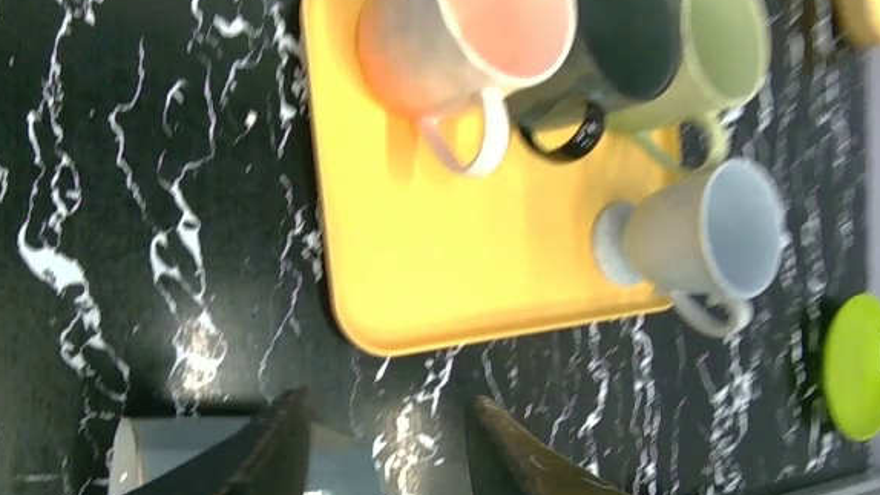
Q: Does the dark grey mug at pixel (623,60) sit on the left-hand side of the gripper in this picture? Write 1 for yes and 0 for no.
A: 0
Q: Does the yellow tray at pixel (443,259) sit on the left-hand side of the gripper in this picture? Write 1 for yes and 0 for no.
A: 0
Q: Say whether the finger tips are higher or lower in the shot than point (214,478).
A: In the shot, the finger tips appear higher than point (214,478).
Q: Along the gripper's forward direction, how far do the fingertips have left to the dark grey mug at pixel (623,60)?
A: Around 10.5 inches to go.
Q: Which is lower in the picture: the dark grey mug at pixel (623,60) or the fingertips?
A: In the picture, the fingertips appear lower than the dark grey mug at pixel (623,60).
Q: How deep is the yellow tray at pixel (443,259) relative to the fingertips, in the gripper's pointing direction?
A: 7.4 inches from the fingertips.
